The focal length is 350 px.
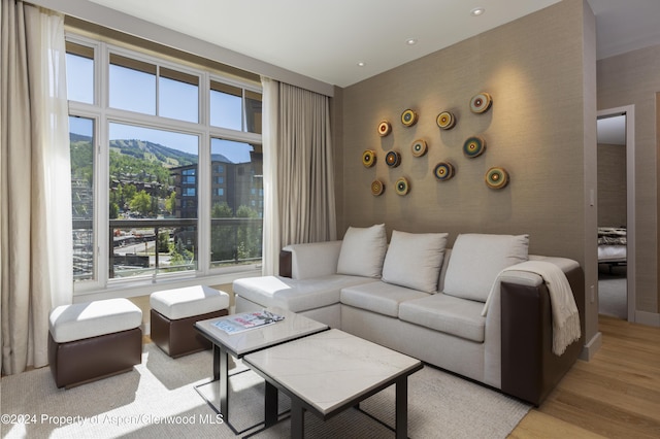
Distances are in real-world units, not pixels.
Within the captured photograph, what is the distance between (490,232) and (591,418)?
160 centimetres

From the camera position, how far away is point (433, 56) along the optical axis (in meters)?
3.56

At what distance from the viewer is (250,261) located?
4062mm

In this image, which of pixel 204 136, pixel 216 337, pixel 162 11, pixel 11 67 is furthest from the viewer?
pixel 204 136

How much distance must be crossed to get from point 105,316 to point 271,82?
2839 mm

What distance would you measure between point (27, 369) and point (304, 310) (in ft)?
6.57

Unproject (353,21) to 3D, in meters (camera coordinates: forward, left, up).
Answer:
(2.98, -0.20, 1.69)

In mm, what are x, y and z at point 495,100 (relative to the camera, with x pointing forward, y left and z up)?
(3094, -1465, 1054)

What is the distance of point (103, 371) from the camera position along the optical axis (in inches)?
90.7

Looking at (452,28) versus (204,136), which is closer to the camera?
(452,28)

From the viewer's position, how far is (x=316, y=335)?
2029mm

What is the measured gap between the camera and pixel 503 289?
2049 mm

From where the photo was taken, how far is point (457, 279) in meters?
2.70

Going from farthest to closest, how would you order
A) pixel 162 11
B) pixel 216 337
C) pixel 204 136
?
pixel 204 136
pixel 162 11
pixel 216 337

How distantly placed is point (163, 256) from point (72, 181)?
0.99m

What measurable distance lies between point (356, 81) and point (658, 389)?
395 centimetres

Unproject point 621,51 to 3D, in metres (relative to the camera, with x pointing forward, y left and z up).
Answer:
(3.44, -2.86, 1.66)

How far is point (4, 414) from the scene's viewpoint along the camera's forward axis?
1.89m

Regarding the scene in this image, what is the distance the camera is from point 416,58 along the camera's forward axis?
3.70 metres

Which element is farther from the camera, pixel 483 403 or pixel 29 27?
pixel 29 27

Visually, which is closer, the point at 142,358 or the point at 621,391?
the point at 621,391

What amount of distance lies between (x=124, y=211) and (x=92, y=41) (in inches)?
57.5

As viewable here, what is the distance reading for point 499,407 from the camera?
6.50 feet
